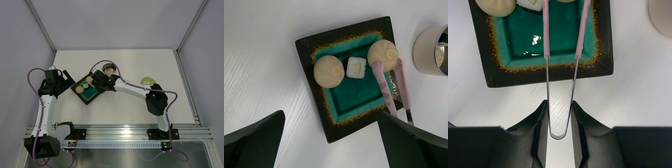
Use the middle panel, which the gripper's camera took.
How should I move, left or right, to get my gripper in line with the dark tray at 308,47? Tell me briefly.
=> Hmm, left.
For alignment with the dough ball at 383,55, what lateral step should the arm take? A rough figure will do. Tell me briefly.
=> 0.09 meters to the right, roughly.
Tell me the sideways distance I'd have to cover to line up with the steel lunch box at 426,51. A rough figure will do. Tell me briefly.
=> Roughly 0.21 meters to the right.
